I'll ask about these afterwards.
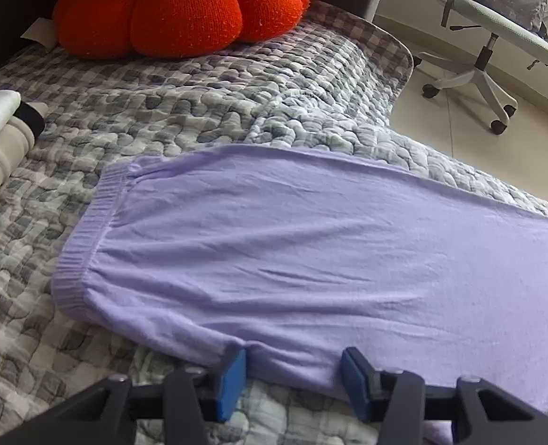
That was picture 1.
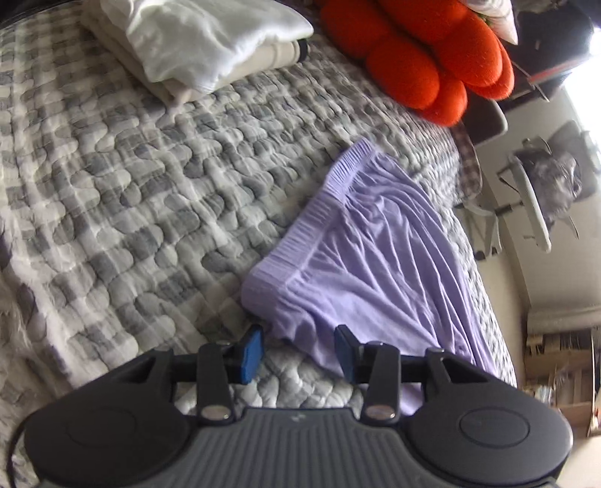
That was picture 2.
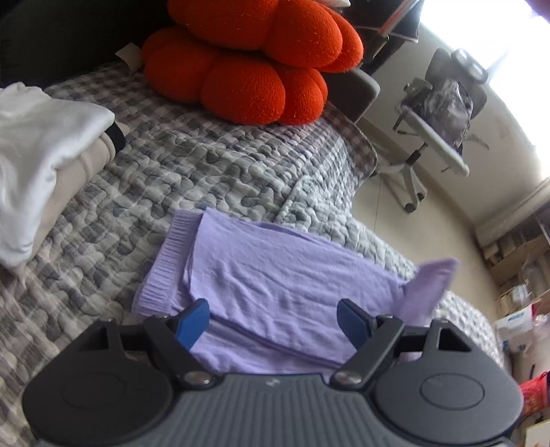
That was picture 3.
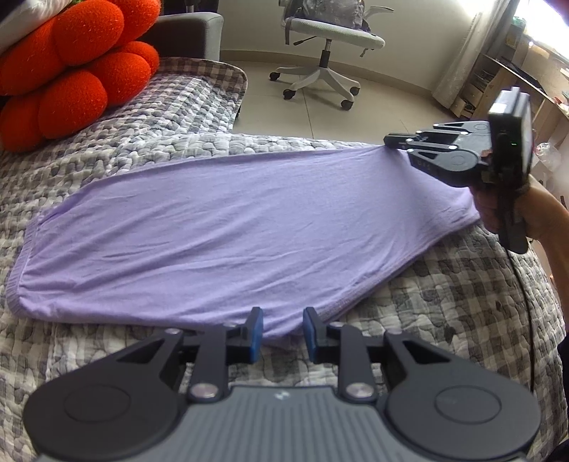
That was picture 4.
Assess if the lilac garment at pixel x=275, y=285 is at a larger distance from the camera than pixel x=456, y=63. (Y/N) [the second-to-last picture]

N

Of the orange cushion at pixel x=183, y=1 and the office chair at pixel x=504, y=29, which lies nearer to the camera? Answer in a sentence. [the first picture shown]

Of the orange cushion at pixel x=183, y=1 and the office chair at pixel x=504, y=29, the camera is closer to the orange cushion.

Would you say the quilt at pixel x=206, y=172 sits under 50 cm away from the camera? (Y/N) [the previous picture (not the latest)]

Y

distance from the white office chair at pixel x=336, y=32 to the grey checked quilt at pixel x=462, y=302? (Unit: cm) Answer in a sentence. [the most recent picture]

The grey checked quilt at pixel x=462, y=302 lies at a distance from the white office chair at pixel x=336, y=32 of about 130.0 cm.

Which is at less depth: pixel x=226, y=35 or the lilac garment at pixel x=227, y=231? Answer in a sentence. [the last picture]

Of the two, pixel x=226, y=35 and the lilac garment at pixel x=227, y=231, the one nearest the camera is the lilac garment at pixel x=227, y=231.

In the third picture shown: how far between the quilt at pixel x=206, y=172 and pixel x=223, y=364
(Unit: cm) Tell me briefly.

Straight-line distance, the quilt at pixel x=206, y=172 to pixel x=223, y=364: 20.9 cm.

